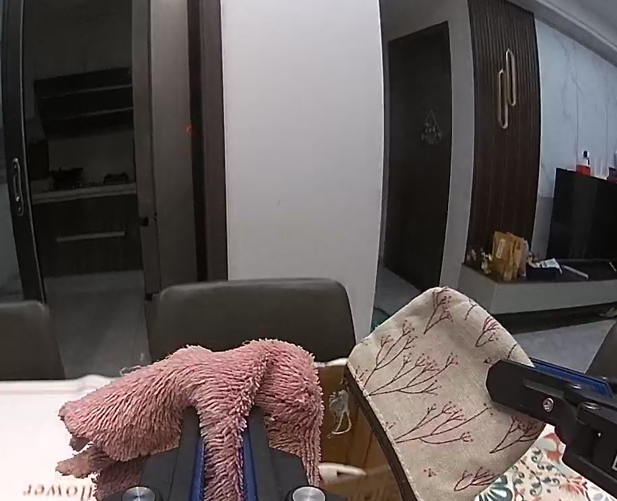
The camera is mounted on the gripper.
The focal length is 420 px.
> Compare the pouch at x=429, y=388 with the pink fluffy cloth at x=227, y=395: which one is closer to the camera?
pink fluffy cloth
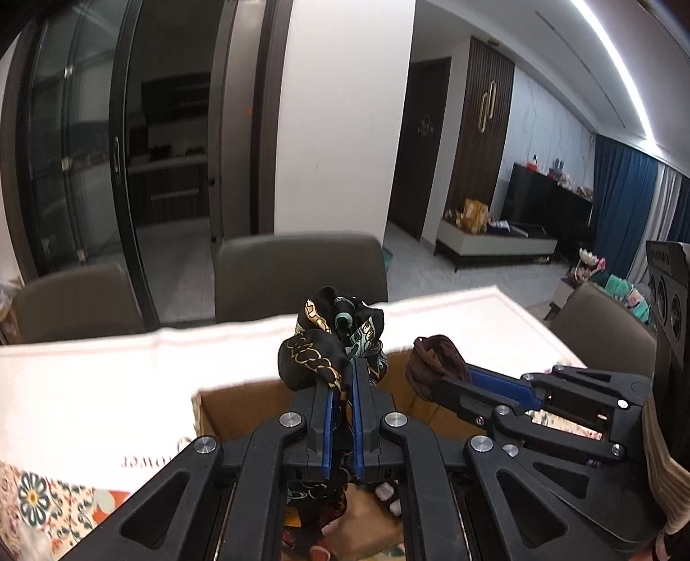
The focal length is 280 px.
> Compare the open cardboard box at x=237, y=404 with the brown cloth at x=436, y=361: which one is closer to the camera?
brown cloth
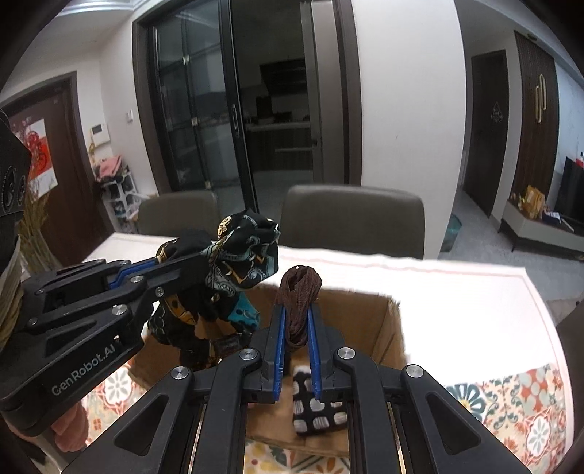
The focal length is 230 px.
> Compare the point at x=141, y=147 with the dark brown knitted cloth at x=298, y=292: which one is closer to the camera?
dark brown knitted cloth at x=298, y=292
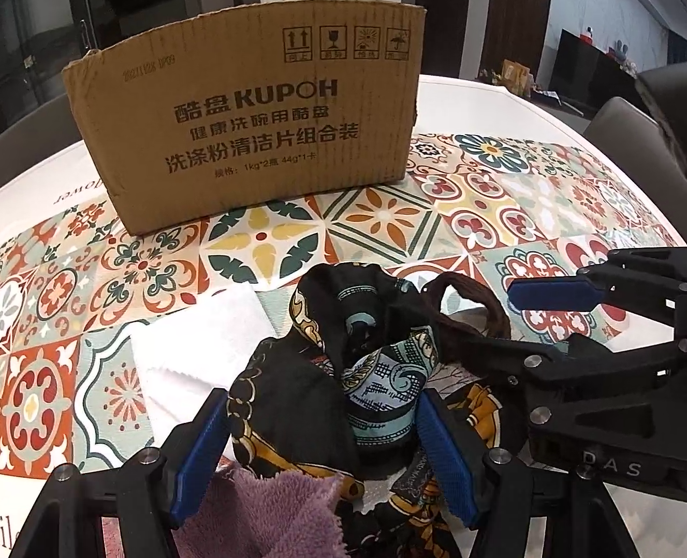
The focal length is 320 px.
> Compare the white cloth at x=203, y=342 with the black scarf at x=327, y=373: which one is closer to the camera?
black scarf
